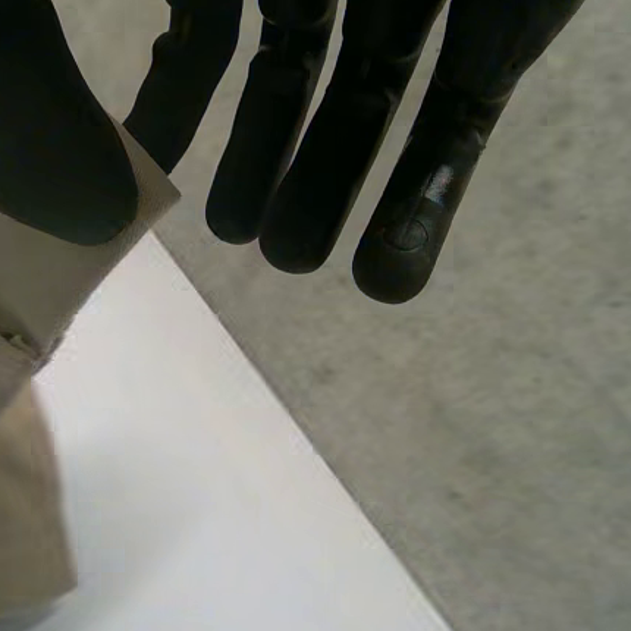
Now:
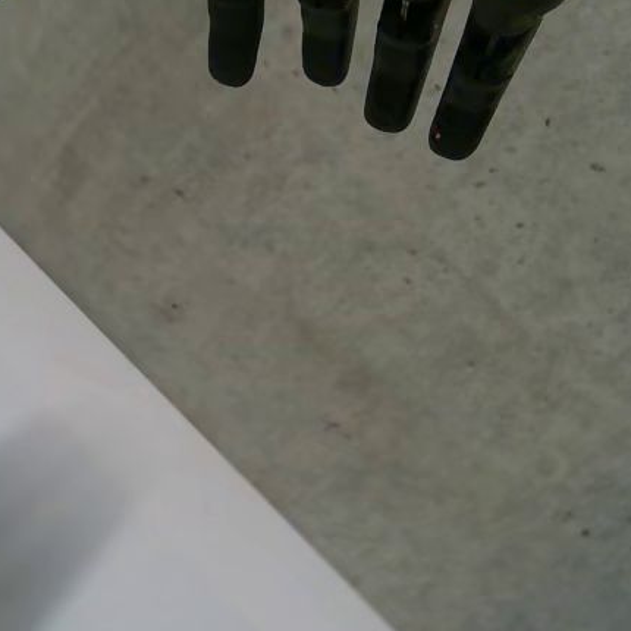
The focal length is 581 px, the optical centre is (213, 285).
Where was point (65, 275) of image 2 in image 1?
[242, 333]
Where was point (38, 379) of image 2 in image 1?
[220, 419]
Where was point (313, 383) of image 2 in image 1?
[442, 455]
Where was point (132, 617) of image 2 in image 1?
[275, 611]
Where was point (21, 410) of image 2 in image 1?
[207, 443]
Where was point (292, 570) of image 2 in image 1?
[405, 612]
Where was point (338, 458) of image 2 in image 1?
[458, 525]
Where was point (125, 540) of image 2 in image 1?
[273, 555]
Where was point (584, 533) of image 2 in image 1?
out of view
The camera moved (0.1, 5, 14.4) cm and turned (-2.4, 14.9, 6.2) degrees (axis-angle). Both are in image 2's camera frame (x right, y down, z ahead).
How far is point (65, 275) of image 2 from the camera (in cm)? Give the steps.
Same point in image 1: (242, 333)
Lens distortion: small
Corrected for the turn = (242, 333) rotated by (2.4, -14.9, -6.2) degrees = (93, 314)
Shift in y = 314 - 275 = 39 px
Pixels from centre = 314 - 285 = 29 px
Depth = (focal length · move down - pixels from centre · move ahead) / shift = (581 · 5 - 29 · 14.4) / 39 = (2905 - 417.6) / 39 = 2487.4 / 39 = 63.8 cm
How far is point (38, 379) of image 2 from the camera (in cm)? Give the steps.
Same point in image 1: (220, 419)
Lens distortion: small
Corrected for the turn = (220, 419) rotated by (2.4, -14.9, -6.2) degrees = (80, 404)
Shift in x = 80 - 38 = 42 px
Pixels from centre = 80 - 213 = -133 px
Depth = (focal length · move right - pixels from centre · move ahead) / shift = (581 · 0.1 - (-133) · 14.4) / 42 = (58.1 - (-1915.2)) / 42 = 1973.3 / 42 = 47.0 cm
